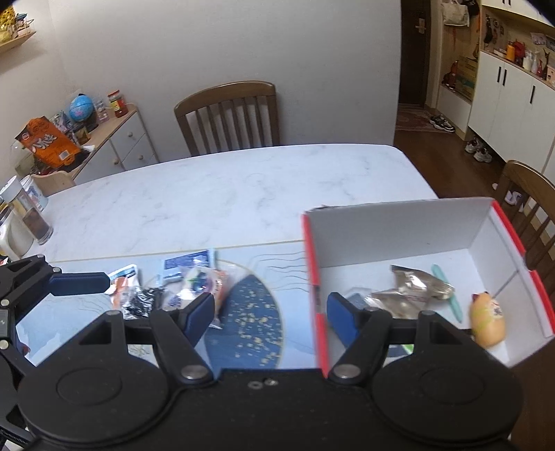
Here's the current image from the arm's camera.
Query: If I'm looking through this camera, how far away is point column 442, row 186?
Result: 1.492 m
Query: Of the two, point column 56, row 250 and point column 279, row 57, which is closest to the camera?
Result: point column 56, row 250
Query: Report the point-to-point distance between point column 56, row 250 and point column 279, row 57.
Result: 1.047 m
